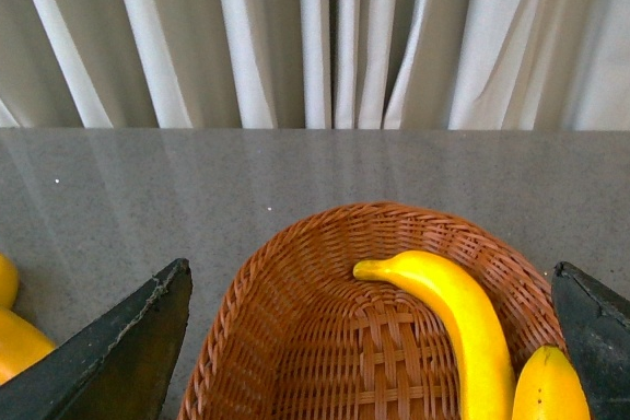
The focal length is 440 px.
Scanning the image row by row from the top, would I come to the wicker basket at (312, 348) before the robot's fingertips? No.
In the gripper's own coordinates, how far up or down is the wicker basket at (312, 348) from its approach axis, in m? The gripper should go 0.22 m down.
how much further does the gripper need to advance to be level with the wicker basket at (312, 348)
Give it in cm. That'd be 15 cm.
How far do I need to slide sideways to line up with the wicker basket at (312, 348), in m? For the wicker basket at (312, 348): 0.03 m left.
